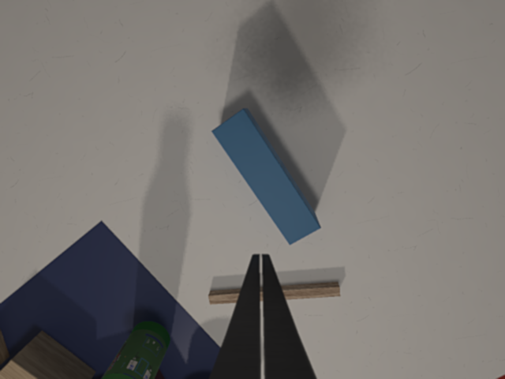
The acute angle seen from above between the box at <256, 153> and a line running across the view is 56 deg.
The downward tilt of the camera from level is 73 deg.
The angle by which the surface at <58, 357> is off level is 90 deg.
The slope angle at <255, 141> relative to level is 0 deg.
